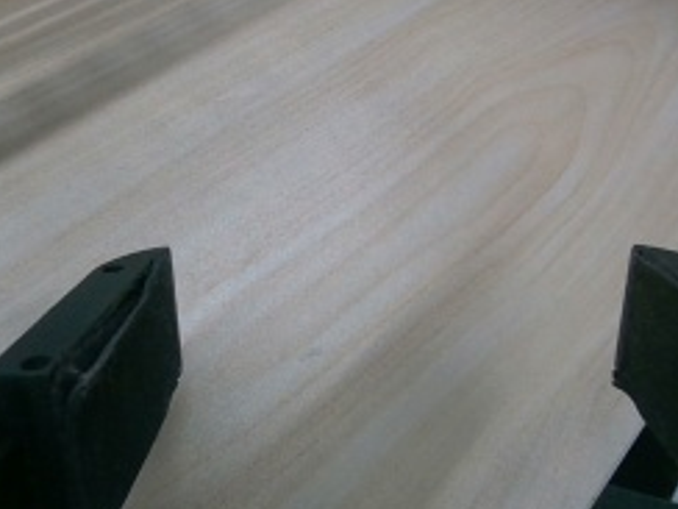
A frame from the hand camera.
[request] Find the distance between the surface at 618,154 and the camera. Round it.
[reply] 16 centimeters.
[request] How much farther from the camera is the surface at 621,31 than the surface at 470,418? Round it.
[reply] 6 centimeters.
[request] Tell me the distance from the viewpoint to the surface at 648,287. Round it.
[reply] 8 centimeters.
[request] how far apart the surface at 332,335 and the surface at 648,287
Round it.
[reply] 6 centimeters.
